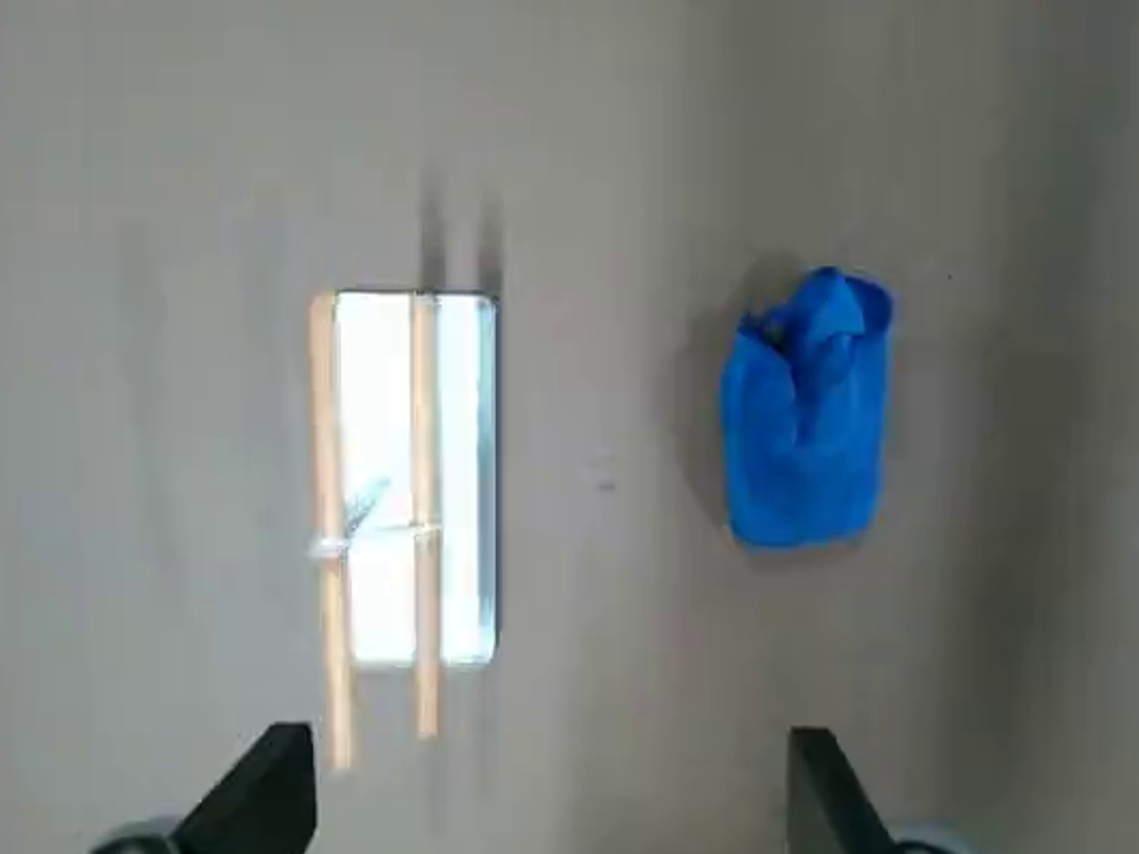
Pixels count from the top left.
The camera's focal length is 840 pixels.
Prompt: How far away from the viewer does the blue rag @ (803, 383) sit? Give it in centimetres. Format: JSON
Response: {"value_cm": 50.4}

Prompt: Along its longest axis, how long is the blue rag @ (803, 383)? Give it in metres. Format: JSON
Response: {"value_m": 0.171}

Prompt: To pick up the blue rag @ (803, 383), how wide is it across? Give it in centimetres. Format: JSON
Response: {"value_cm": 9.8}

